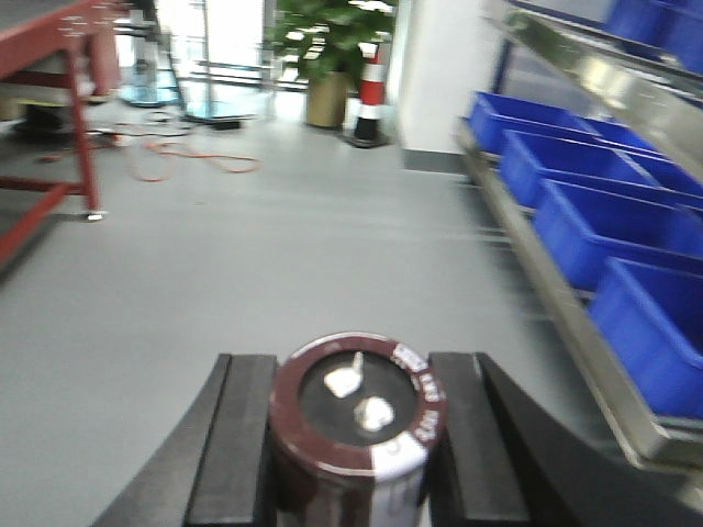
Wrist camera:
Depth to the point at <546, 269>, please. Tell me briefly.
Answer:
5.1 ft from the camera.
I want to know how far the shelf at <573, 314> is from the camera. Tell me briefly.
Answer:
The shelf at <573, 314> sits about 4.6 ft away.
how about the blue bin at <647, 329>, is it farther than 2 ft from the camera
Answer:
yep
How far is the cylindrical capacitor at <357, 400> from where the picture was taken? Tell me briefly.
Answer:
0.3 ft or so.
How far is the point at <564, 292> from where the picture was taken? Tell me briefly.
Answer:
Its depth is about 4.8 ft.
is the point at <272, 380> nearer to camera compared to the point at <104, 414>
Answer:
yep
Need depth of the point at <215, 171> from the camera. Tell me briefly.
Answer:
Maybe 8.3 ft.
